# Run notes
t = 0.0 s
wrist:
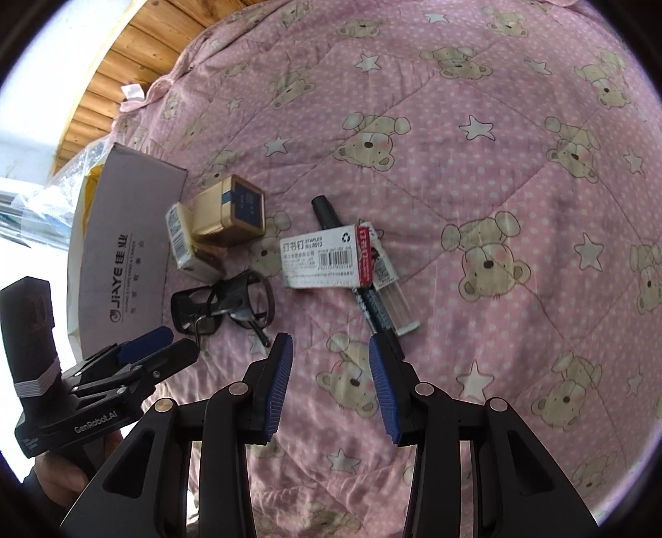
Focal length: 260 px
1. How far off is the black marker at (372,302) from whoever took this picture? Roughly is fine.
169 mm
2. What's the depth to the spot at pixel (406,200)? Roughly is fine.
173 mm
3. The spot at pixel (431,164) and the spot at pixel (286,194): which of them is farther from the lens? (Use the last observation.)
The spot at pixel (286,194)
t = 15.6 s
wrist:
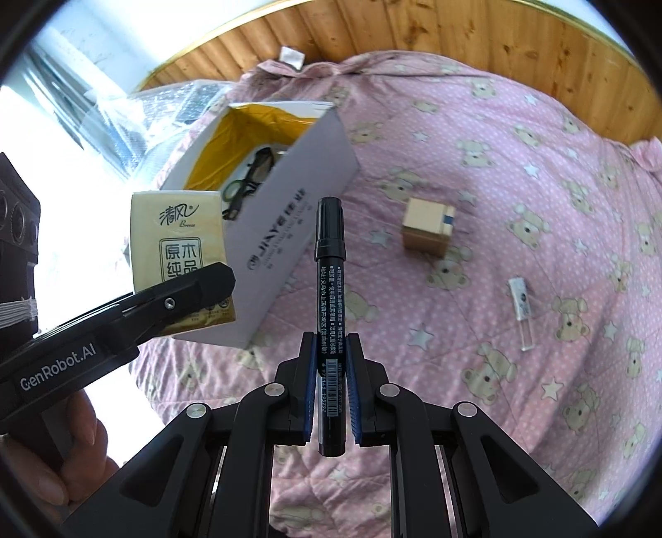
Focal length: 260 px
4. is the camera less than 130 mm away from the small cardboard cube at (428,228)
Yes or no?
No
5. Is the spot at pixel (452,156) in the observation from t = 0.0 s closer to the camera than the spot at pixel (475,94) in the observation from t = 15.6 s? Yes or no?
Yes
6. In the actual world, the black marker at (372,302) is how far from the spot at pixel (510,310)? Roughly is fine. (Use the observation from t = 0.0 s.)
96 mm
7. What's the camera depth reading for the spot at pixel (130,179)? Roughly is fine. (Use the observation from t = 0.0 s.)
217 mm
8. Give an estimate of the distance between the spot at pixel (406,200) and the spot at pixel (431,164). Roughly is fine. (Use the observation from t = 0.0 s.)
35 mm
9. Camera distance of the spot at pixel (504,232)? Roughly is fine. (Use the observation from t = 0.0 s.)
142 mm
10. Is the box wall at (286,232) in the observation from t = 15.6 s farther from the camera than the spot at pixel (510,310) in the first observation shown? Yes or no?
Yes
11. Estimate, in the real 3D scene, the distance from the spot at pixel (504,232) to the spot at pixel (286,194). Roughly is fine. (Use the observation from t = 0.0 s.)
178 mm
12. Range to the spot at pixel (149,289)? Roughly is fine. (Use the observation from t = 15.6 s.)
86 mm
